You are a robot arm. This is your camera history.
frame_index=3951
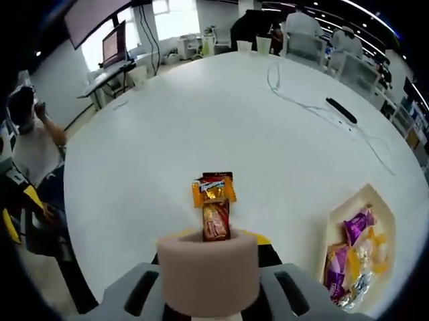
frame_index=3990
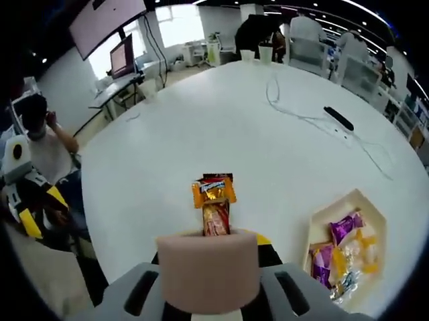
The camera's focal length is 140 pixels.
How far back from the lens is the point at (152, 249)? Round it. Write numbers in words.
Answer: seven inches
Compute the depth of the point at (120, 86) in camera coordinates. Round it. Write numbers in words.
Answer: nineteen inches
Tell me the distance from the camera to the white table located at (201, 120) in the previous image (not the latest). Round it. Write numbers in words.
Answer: ten inches
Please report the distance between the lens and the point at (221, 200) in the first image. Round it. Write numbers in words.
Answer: five inches
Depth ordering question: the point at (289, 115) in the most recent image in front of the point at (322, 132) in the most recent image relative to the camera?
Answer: no
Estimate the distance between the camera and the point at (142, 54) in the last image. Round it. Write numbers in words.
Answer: one hundred seven inches
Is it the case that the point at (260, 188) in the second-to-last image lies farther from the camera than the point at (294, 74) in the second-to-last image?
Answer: no
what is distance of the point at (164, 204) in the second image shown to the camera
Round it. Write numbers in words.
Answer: nine inches
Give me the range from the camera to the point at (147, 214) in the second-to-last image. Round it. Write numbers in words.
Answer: six inches
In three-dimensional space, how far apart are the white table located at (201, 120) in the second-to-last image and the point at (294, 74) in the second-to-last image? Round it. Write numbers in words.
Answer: nineteen inches
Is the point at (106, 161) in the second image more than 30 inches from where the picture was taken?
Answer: no
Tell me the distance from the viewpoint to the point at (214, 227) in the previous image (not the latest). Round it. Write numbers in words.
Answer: five inches
